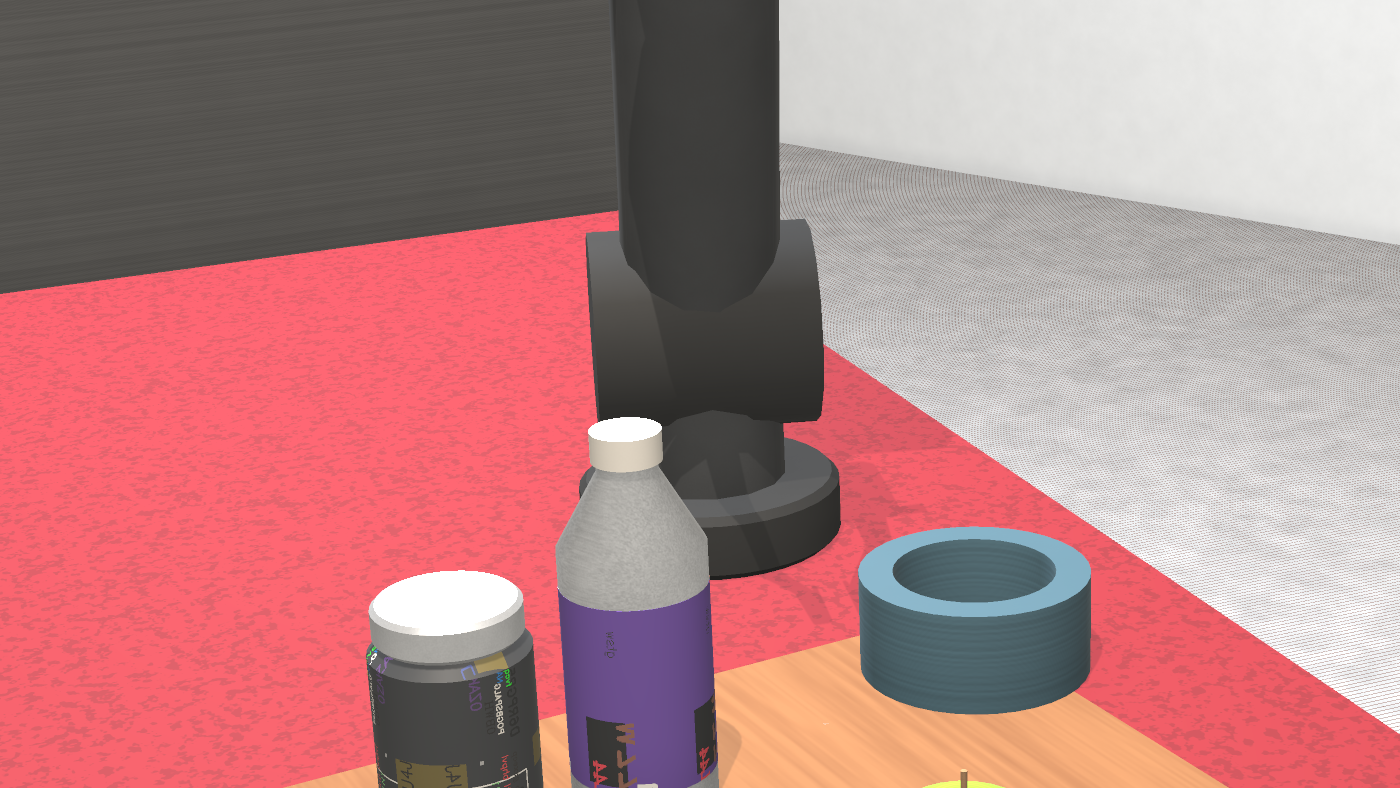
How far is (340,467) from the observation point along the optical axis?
1458 mm

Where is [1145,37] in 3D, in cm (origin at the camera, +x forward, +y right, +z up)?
(485.2, 88.0, 70.4)

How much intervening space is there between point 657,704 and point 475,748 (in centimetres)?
11.3

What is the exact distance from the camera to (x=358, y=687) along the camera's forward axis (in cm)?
116.7

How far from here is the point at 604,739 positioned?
101.4 cm

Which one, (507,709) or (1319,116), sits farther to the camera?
(1319,116)

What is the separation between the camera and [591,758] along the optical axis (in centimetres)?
102.1

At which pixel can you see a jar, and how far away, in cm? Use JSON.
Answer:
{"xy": [453, 684], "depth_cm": 90.5}

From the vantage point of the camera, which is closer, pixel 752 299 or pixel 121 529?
pixel 752 299

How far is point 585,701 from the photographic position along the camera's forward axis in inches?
39.91

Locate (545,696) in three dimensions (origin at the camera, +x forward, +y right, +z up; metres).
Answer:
(1.149, -0.072, -0.142)

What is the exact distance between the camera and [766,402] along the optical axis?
1267 mm

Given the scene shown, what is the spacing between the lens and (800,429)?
1.486 m

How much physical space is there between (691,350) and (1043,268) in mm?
3362

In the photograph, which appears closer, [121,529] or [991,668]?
[991,668]

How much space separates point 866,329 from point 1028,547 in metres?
3.070

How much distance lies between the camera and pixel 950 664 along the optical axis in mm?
1104

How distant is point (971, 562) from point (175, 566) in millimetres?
436
